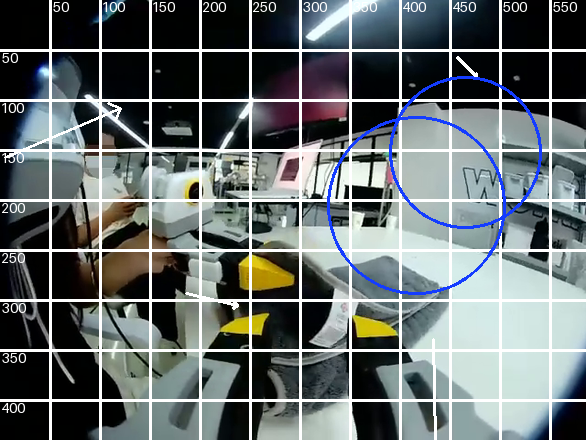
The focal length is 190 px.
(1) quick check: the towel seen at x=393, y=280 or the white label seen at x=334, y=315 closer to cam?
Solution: the white label
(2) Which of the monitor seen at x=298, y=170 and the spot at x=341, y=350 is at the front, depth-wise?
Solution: the spot at x=341, y=350
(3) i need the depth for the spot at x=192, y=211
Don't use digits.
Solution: eighteen centimetres
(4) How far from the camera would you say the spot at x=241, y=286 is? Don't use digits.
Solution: sixteen centimetres
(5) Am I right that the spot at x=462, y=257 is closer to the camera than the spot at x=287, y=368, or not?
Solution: nope
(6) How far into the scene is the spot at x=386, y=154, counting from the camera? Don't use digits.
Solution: three hundred thirty-eight centimetres
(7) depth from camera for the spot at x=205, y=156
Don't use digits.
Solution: five hundred forty-six centimetres
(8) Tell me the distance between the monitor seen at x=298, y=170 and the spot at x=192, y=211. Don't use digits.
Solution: sixty-seven centimetres
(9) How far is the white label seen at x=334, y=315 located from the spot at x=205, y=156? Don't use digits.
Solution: six hundred seventy centimetres
